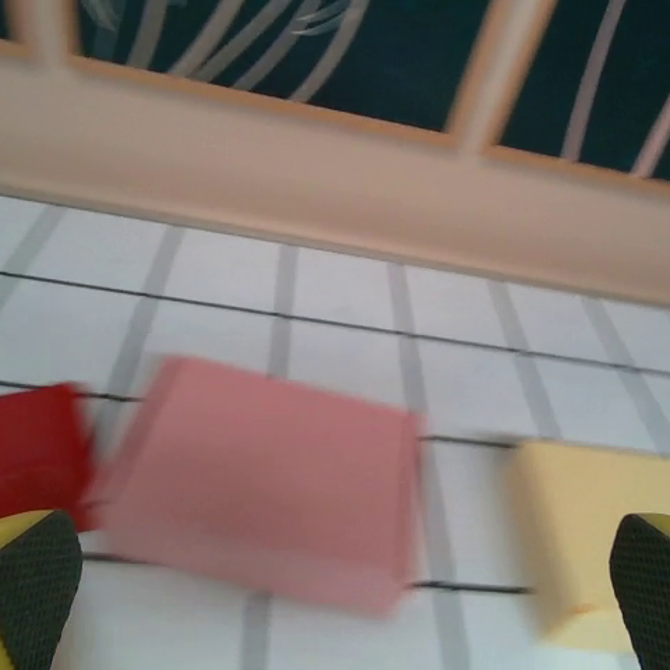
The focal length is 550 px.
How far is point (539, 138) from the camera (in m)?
0.48
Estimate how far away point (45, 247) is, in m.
0.43
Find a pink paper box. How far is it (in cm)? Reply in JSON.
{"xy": [251, 480], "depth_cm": 27.2}
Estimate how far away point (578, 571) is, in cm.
27.6
